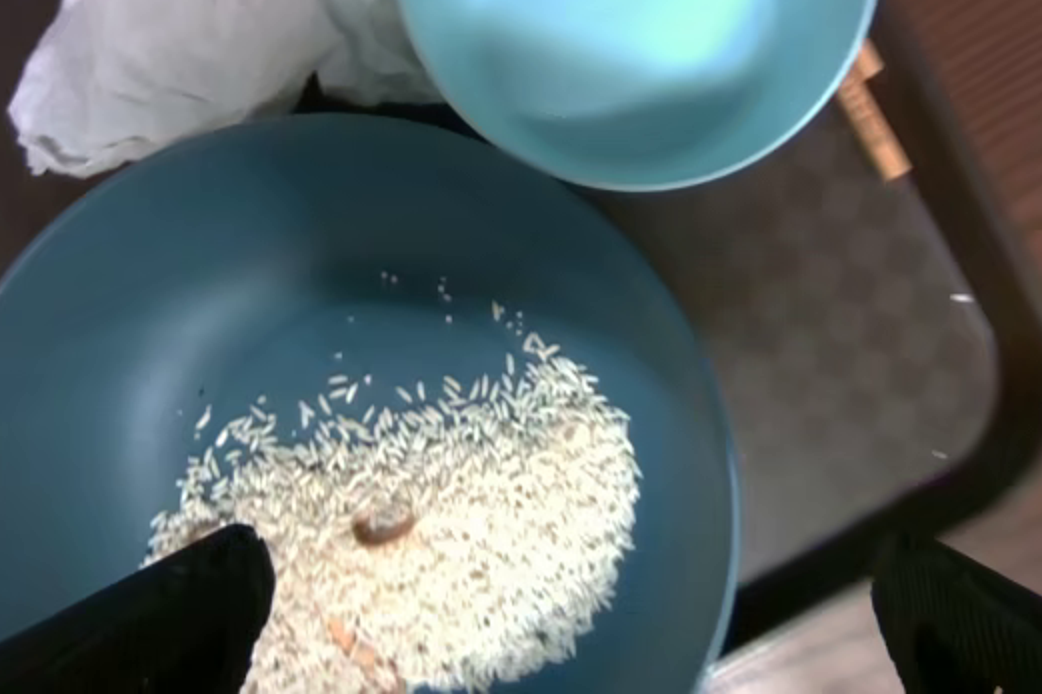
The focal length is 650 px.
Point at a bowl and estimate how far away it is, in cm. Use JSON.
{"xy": [635, 77], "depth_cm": 20.5}
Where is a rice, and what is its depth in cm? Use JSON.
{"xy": [449, 607], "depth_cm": 20.5}
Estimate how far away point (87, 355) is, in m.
0.17
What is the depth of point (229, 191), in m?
0.17
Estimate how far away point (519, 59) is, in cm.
20.2
